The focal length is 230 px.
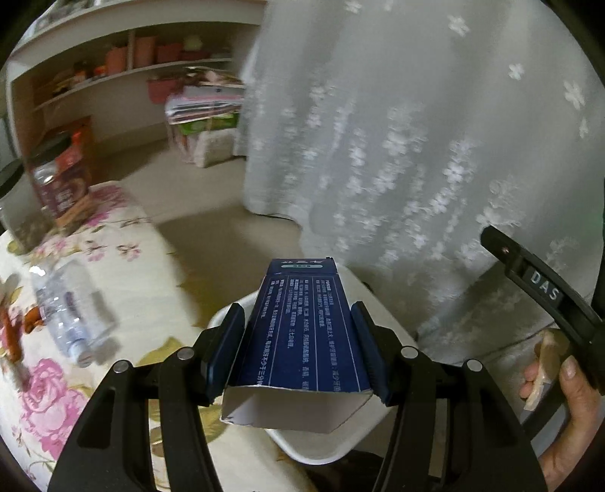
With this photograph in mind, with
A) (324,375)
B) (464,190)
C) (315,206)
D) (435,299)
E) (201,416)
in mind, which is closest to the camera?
(324,375)

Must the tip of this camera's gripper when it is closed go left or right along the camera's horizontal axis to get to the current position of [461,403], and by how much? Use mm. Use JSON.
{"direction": "right", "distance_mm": 54}

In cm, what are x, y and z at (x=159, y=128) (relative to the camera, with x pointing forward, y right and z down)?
(96.2, -74.2, -65.5)

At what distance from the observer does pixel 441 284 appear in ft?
1.12

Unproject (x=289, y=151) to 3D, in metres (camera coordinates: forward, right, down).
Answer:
(0.568, -0.024, -0.256)

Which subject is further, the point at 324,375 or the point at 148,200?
the point at 148,200

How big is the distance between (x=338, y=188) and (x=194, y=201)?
21.21 inches

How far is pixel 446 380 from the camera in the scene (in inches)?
2.40

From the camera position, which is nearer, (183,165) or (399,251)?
(399,251)

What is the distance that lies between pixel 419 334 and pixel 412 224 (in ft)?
0.96

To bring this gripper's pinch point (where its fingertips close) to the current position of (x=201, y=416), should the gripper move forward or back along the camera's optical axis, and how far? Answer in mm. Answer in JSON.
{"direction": "forward", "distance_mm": 50}

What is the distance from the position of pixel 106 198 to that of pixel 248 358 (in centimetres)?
46.3

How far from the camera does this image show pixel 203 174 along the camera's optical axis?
86.0 cm

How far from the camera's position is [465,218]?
28.9 centimetres

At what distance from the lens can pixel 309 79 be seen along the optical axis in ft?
1.38

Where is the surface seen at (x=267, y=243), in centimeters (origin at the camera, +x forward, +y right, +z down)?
(68.7, -9.1, -2.0)

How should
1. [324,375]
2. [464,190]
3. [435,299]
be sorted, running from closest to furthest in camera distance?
[324,375], [464,190], [435,299]

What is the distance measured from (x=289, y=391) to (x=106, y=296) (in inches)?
11.86

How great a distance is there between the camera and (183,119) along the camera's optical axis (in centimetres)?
70.3

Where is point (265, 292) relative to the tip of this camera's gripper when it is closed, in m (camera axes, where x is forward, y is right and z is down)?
(0.012, -0.020, -0.009)

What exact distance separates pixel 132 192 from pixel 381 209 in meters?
0.89

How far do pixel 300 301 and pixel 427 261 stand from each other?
1.117 ft

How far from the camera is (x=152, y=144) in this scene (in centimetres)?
96.3

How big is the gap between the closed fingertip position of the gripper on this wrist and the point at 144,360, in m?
0.21

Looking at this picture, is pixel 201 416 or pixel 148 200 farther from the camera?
pixel 148 200

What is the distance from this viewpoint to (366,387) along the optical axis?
7.0cm

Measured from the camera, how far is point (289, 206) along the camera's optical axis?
28.07 inches
